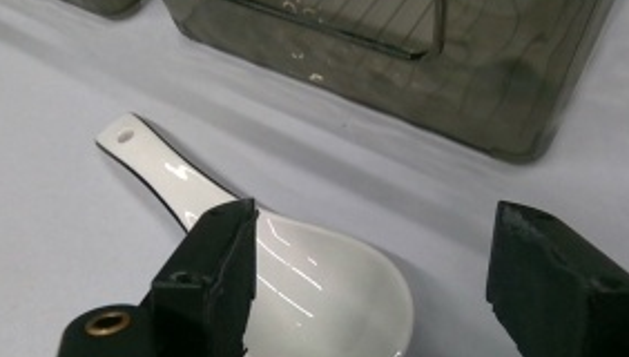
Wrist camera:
- the white spoon @ (300, 288) depth estimate: 14 cm
- the spot at pixel (85, 284) depth estimate: 15 cm
- the spot at pixel (34, 92) depth estimate: 20 cm
- the spot at pixel (560, 99) depth estimate: 12 cm
- the spot at pixel (47, 239) depth estimate: 16 cm
- the spot at pixel (70, 32) depth estimate: 21 cm
- camera range to the spot at pixel (346, 226): 14 cm
- distance camera to the spot at pixel (255, 177): 16 cm
